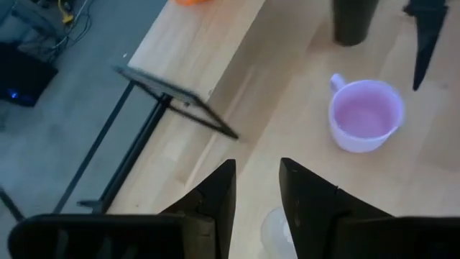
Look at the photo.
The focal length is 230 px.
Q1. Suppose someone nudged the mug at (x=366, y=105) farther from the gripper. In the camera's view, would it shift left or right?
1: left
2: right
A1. 2: right

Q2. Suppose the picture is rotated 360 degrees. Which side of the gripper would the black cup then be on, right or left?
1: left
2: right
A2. 2: right

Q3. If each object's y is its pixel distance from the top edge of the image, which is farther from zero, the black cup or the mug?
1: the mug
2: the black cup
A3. 1: the mug

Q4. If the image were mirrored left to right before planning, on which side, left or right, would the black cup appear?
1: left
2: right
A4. 1: left

